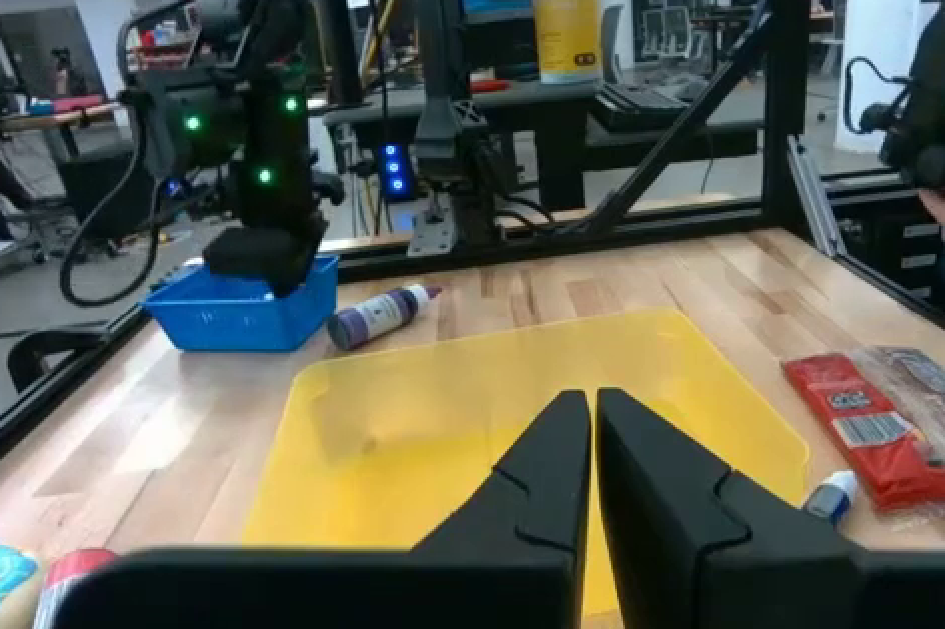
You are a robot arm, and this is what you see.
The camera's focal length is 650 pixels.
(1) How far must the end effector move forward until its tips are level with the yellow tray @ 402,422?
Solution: 29.8 centimeters
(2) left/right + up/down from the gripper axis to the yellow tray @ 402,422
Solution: 10.3 centimeters left, then 17.9 centimeters down
